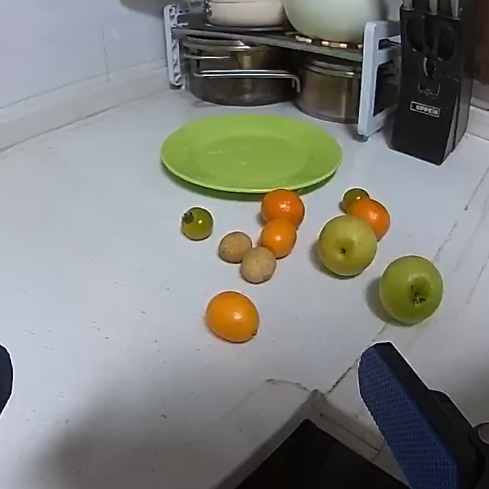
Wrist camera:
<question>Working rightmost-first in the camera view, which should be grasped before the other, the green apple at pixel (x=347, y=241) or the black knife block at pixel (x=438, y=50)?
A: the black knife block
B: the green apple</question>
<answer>A</answer>
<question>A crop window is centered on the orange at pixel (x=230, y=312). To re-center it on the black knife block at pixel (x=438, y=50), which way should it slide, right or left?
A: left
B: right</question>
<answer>B</answer>
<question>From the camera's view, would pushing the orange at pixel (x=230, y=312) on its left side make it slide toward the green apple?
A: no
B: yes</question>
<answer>B</answer>
